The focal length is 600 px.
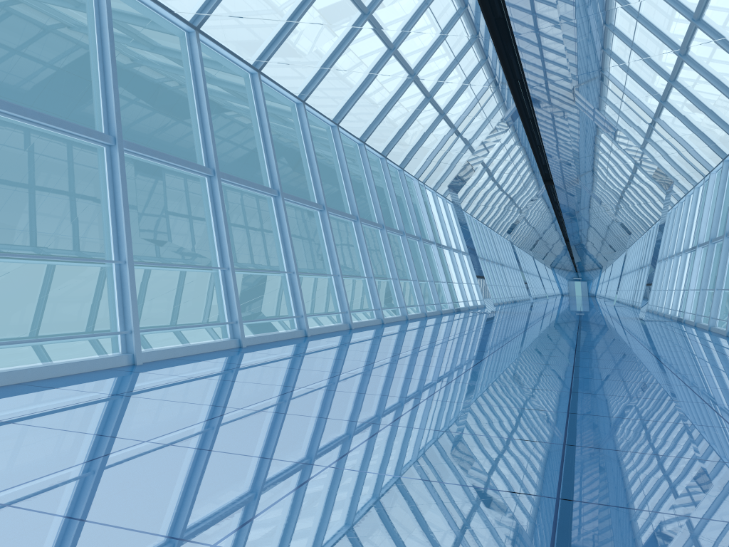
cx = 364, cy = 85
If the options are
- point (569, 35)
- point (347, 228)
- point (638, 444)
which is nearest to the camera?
point (638, 444)

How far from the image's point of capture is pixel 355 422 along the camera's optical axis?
3.69 metres

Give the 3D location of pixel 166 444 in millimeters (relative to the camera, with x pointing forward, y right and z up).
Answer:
(3048, -999, -1816)

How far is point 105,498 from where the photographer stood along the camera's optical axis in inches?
89.9

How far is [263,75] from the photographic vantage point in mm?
11325

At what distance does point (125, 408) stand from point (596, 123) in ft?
31.1

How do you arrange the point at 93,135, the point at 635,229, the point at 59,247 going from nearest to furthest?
the point at 93,135 < the point at 635,229 < the point at 59,247

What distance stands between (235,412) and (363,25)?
473 centimetres

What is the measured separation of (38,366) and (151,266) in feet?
127

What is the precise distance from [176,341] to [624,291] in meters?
27.4

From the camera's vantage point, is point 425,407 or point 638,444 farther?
point 425,407

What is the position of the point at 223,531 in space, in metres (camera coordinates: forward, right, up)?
(2.02, -0.47, -1.50)

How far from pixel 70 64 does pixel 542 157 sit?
4621 cm

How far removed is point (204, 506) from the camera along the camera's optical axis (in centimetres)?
224

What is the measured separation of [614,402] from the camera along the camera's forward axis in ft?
15.1

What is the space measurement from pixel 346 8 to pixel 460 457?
5.00 m

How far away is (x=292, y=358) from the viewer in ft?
21.7

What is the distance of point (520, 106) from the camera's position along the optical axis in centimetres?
1007

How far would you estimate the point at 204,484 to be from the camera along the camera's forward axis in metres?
2.48

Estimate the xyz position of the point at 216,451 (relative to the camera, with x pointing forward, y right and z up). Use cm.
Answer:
(296, -73, -180)

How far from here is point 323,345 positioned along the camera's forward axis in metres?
8.05

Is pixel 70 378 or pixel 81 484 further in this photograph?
pixel 70 378
